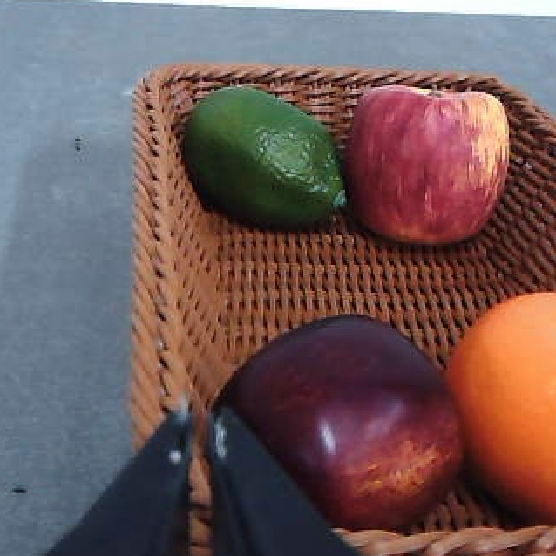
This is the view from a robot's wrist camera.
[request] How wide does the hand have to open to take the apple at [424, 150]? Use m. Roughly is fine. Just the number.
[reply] 0.07
